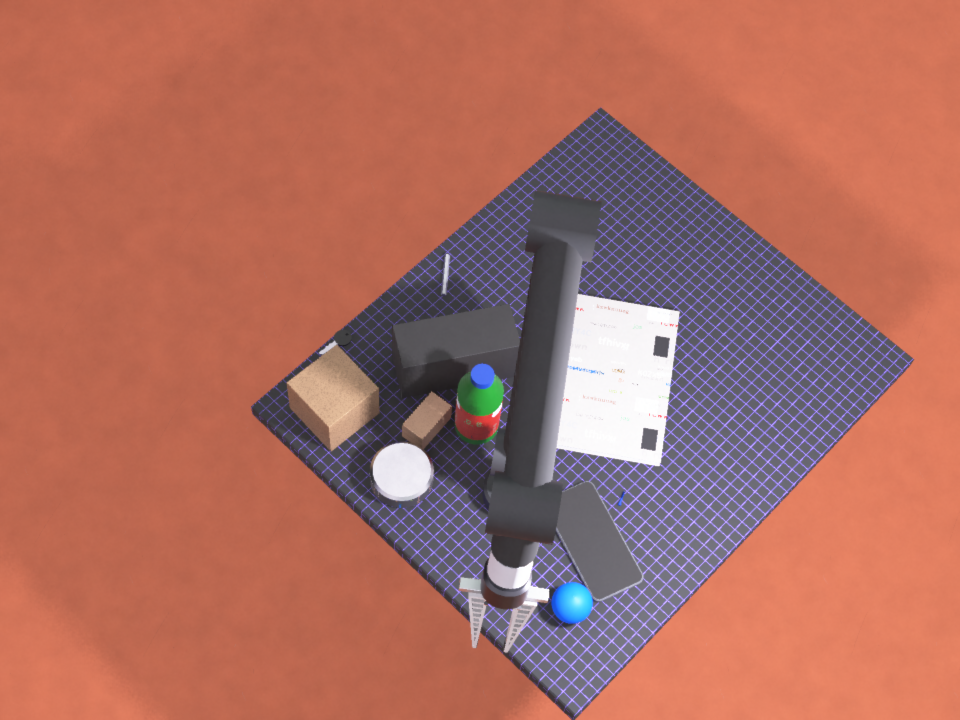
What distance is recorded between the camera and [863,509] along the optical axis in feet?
9.72

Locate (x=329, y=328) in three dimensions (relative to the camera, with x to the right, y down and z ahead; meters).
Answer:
(-0.298, -0.062, 3.074)

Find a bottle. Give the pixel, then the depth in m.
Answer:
(478, 405), 2.013 m

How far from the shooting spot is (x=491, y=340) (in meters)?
2.08

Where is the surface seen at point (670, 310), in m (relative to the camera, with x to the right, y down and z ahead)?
(0.271, -0.071, 2.211)

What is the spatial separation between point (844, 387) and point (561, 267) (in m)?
0.82

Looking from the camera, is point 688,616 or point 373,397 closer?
point 373,397

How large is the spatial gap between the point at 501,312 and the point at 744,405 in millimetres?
369

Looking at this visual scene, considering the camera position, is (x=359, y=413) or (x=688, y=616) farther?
(x=688, y=616)

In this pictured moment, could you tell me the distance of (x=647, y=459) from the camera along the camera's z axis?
2107 mm

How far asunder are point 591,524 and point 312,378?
41.8 cm

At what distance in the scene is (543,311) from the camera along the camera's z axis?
4.910 ft

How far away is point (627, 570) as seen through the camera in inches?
80.27

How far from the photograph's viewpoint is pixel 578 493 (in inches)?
82.04

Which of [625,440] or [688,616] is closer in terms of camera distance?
[625,440]

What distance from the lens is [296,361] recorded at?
3.04 meters

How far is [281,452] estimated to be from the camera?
9.684ft

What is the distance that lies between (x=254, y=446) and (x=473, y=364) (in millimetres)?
968
